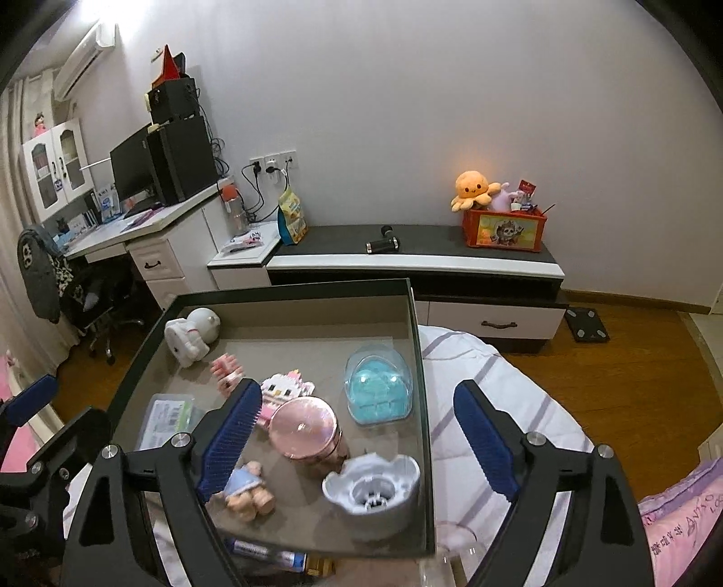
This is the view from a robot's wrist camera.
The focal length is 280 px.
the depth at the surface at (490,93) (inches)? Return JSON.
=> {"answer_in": 29.9}
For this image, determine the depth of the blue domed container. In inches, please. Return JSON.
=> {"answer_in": 9.1}
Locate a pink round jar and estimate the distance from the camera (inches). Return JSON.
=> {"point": [307, 428], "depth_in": 6.3}
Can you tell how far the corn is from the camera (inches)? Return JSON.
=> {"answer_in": null}
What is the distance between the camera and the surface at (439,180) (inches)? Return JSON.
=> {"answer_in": 41.8}
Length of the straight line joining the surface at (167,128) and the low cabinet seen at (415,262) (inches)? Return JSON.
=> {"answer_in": 45.3}
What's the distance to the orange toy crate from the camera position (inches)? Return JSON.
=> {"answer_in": 36.8}
